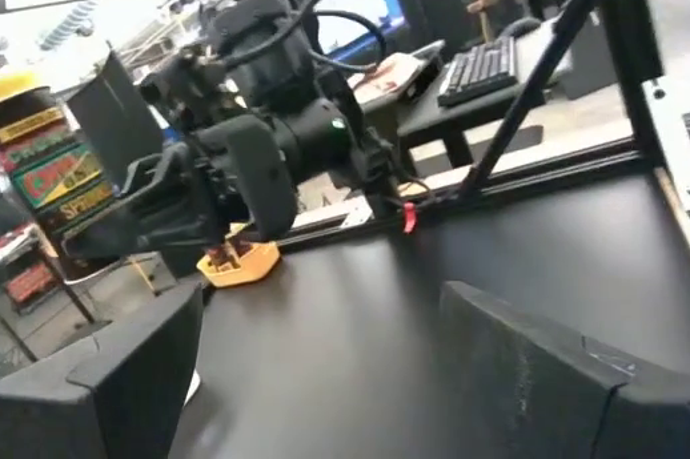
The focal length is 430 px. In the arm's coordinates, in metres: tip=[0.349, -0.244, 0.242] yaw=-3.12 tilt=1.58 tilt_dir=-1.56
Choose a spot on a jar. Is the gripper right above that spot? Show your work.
Jar: at (41, 153)
Spot straight below the gripper: below the image
Gap right in the image ≈ -0.113 m
Gap up in the image ≈ 0.113 m
Image right, in the arm's axes = (cos(yaw), sin(yaw)) = (cos(-3.12), sin(-3.12)) = (-1.000, -0.022)
Image up, in the arm's axes = (-sin(yaw), cos(yaw)) = (0.022, -1.000)
Move = gap right × image right + gap up × image up = -0.113 × (-1.000, -0.022) + 0.113 × (0.022, -1.000) = (0.115, -0.111) m
Target = tip + move = (0.349, -0.244) + (0.115, -0.111) = (0.464, -0.355) m
Distance to move = √(0.115² + (-0.111)²) = 0.160 m
Lined up (within 0.02 m)? 0.160 ≥ 0.02, so no
